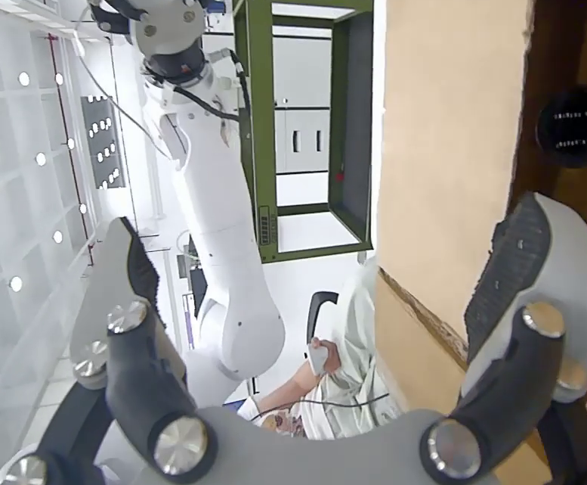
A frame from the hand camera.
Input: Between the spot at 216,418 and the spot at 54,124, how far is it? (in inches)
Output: 308.1
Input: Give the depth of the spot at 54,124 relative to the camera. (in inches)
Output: 250.4
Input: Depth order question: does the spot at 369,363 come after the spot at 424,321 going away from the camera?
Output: yes
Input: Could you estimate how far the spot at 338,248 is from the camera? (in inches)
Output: 39.6
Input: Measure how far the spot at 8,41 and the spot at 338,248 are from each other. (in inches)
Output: 277.8
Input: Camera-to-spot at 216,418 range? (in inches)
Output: 2.6
